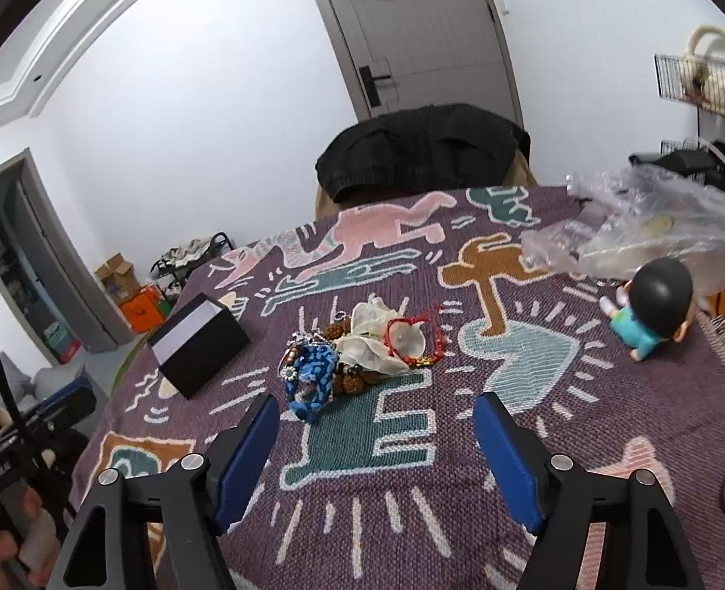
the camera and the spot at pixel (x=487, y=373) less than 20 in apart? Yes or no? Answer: yes
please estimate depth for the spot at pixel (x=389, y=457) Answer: approximately 21.6 cm
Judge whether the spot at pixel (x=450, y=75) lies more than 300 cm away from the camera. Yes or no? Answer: no
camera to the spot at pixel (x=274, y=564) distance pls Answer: approximately 16.1 cm
